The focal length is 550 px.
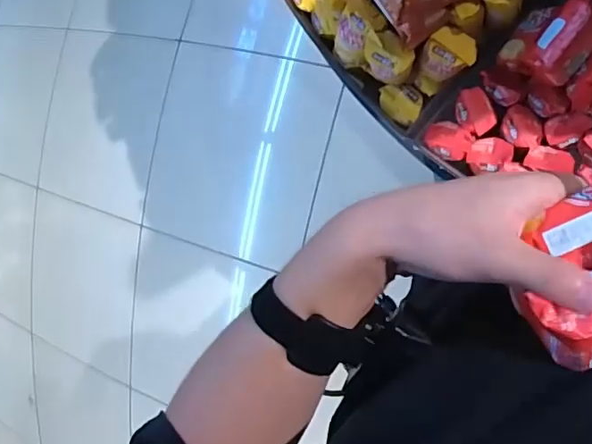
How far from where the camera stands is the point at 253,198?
4.675m

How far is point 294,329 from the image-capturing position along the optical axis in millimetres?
309

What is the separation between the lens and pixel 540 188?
0.277m

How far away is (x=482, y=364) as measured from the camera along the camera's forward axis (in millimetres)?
287

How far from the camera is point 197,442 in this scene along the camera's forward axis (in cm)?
31.6

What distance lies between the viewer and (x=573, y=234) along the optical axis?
26.2 centimetres

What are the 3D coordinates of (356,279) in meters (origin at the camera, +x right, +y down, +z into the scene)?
(0.033, 0.031, 0.294)

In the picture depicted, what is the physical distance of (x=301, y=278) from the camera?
304 mm

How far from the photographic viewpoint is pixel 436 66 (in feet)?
1.906

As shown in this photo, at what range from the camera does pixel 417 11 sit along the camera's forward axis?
1.657 feet
